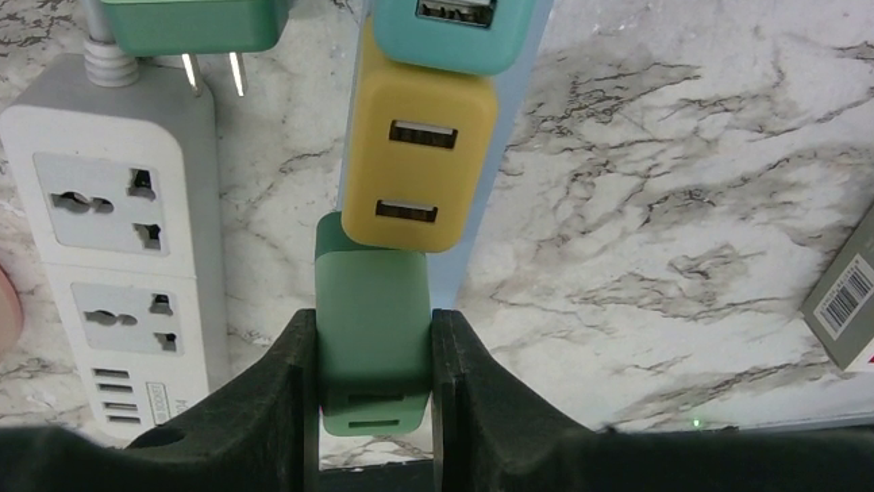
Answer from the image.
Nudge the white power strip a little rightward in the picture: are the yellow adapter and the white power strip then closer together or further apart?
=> Closer together.
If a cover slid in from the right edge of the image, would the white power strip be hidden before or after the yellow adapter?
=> After.
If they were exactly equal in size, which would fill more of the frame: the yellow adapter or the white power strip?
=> The yellow adapter.
